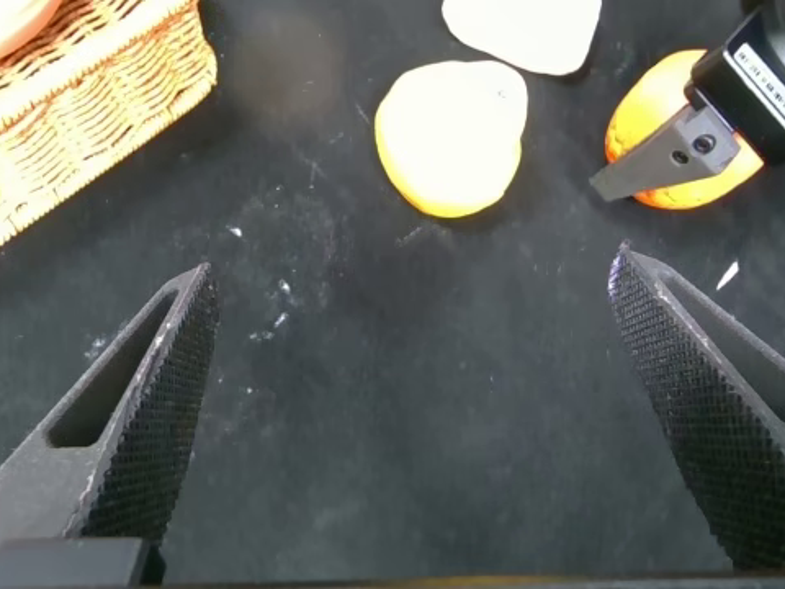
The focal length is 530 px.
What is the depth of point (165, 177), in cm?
26.0
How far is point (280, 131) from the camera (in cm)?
27.6
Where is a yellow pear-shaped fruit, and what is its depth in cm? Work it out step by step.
Pixel: (452, 113)
Edges: (451, 62), (451, 216)
Span in pixels = 216 − 62 = 154 px
Actual span ≈ 7.1 cm
Distance = focal length × actual span ÷ span in pixels = 530 × 7.1 ÷ 154 = 24.4 cm
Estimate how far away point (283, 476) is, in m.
0.228
